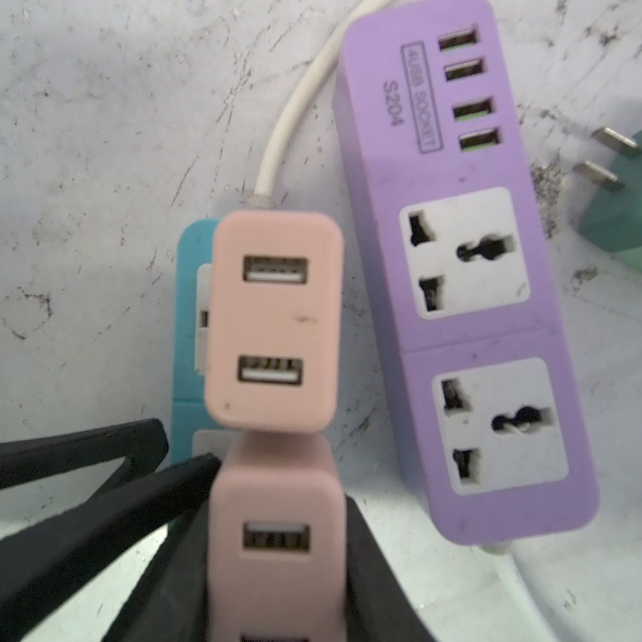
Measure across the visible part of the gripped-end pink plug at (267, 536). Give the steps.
True size ≈ 2.5 cm
Edge pixels: (208, 536), (345, 536)
Size in the image = 345 - 208 = 137 px
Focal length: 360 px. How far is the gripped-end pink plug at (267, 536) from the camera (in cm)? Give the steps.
Distance from the camera = focal length × true size / size in the image = 360 × 2.5 / 137 = 6.6 cm
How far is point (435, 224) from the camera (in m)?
0.112
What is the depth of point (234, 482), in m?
0.068
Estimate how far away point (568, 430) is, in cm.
10.6
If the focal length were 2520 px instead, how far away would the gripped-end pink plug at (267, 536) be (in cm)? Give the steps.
Distance from the camera = focal length × true size / size in the image = 2520 × 2.5 / 137 = 46.0 cm
